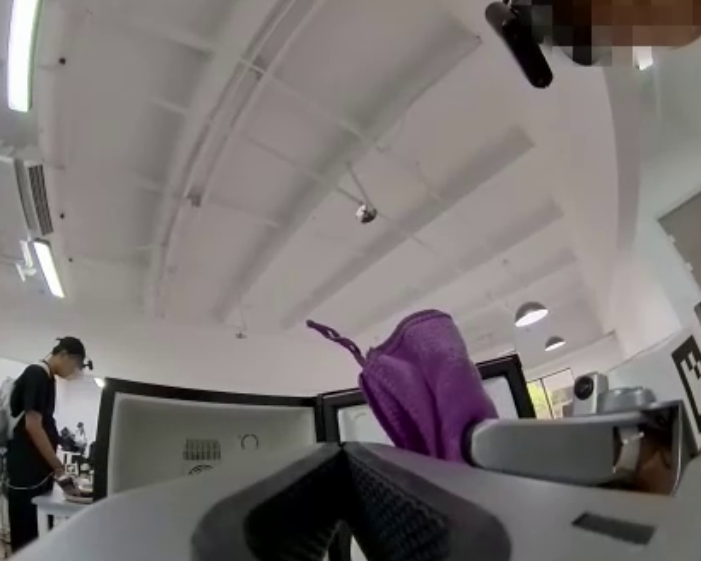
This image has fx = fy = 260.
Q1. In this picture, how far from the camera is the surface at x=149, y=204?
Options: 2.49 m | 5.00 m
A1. 2.49 m

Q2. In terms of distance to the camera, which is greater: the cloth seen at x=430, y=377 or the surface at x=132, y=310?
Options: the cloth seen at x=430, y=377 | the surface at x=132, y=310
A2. the surface at x=132, y=310

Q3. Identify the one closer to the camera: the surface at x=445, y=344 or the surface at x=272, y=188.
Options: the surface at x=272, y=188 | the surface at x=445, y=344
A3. the surface at x=445, y=344

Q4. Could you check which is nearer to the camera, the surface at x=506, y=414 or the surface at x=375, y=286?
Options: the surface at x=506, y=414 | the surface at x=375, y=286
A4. the surface at x=506, y=414

